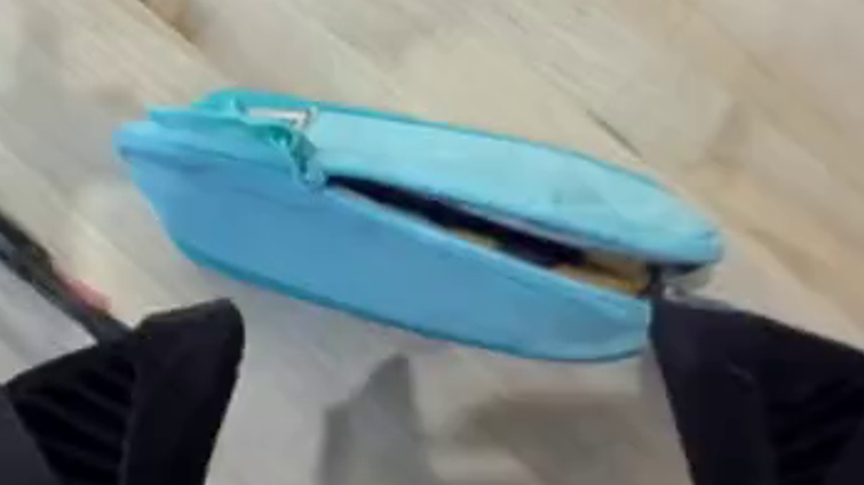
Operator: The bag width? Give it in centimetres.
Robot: Around 8.3 centimeters, I'd say.
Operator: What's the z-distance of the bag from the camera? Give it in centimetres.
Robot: That's 33.4 centimeters.
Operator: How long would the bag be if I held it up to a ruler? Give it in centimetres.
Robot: My estimate is 21.2 centimeters.
